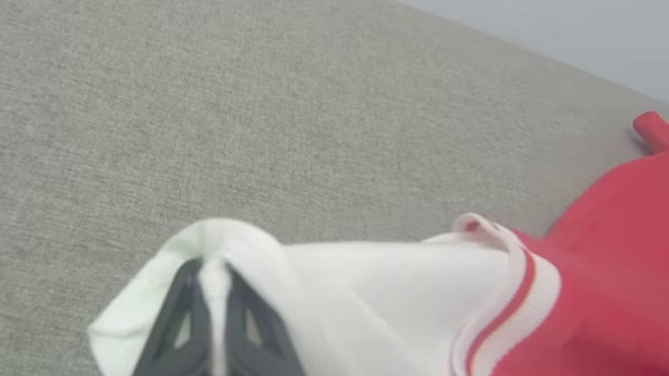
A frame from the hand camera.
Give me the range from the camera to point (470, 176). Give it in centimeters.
28.6 cm, roughly.
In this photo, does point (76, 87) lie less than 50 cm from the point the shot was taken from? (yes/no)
yes
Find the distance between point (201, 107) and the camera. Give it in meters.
Maybe 0.245 m.
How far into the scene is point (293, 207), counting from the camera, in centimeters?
I'd estimate 22.3 cm.
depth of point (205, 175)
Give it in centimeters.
About 21.7 cm.
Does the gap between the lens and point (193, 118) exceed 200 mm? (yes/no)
yes
